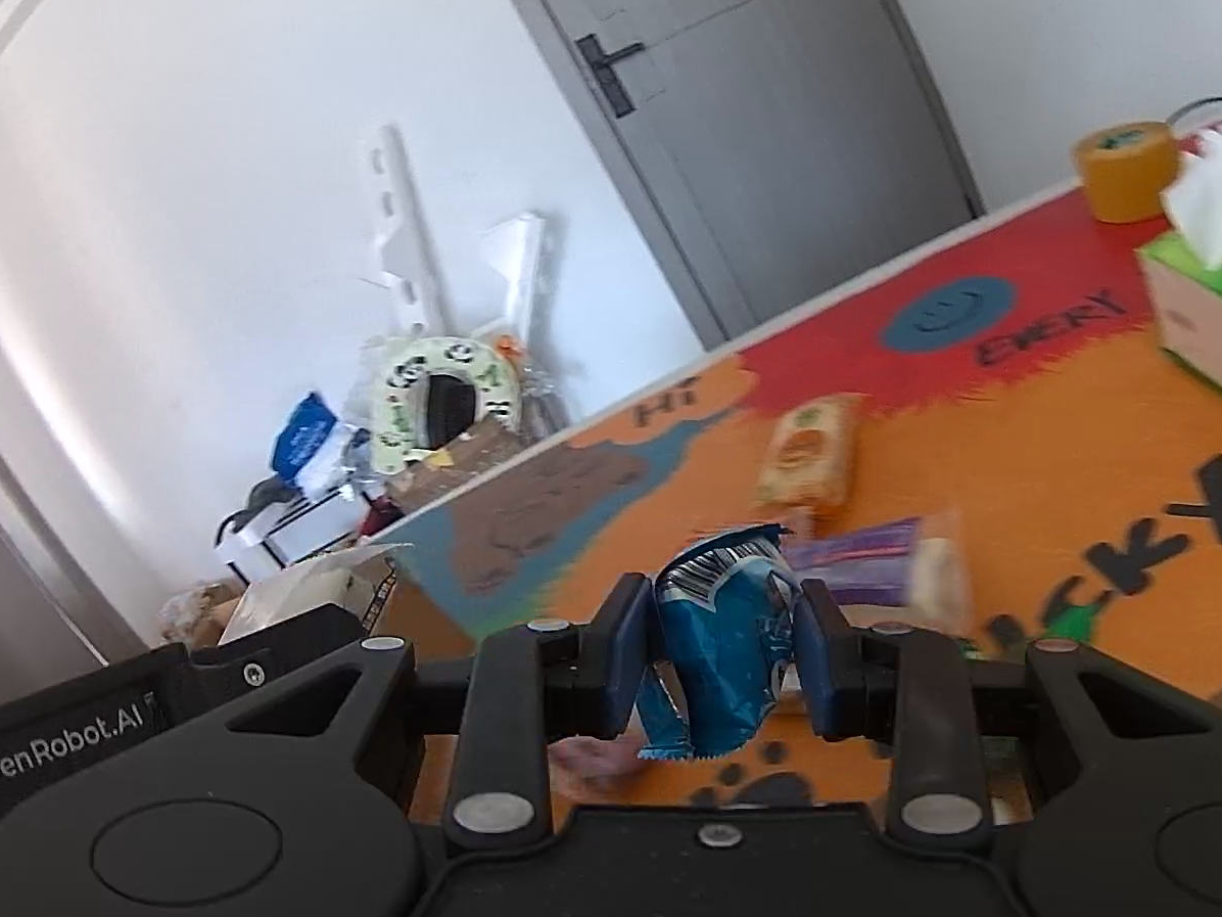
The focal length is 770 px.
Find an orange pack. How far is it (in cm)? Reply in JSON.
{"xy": [806, 454], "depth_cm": 37.2}
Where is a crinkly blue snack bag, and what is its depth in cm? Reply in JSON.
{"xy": [724, 638], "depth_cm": 12.2}
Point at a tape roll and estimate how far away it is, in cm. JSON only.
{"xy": [1123, 168], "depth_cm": 44.2}
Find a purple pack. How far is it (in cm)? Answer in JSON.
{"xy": [862, 556], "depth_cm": 26.7}
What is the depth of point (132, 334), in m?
1.84
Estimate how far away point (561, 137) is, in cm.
178.0
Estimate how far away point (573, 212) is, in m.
1.86
